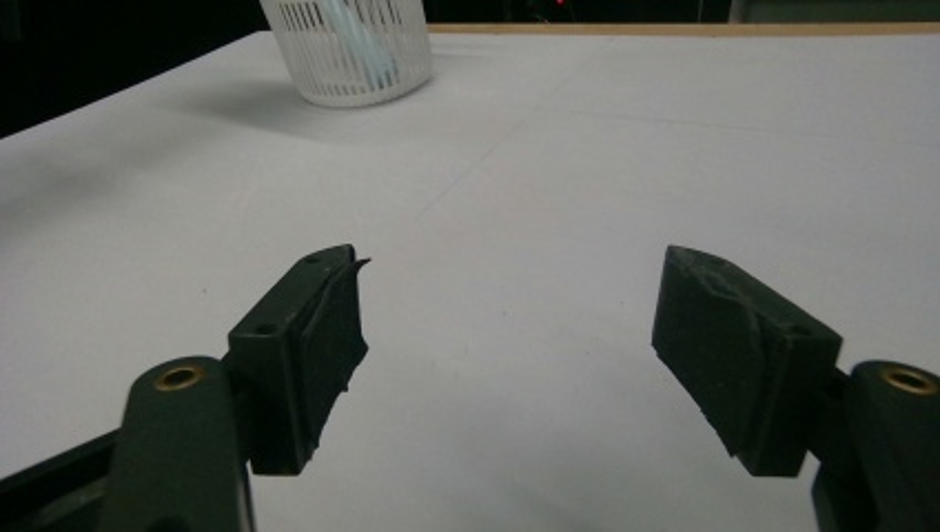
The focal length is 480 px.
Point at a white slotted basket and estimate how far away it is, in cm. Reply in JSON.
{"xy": [353, 43], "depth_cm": 34.7}
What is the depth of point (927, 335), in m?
0.158
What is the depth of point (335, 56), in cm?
34.9
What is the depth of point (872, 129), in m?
0.249
